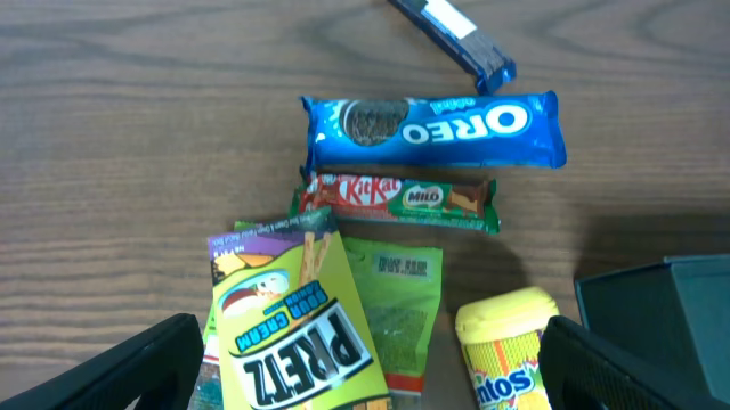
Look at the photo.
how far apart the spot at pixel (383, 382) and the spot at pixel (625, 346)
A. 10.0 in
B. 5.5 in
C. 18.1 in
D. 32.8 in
B.
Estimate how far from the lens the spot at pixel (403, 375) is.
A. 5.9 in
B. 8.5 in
B.
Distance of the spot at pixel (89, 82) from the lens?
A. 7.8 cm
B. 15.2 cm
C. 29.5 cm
C.
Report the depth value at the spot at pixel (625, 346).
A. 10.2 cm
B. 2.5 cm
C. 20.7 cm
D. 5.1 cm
C.
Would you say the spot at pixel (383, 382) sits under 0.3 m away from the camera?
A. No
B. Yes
B.
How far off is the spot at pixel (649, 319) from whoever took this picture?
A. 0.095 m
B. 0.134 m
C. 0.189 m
C.
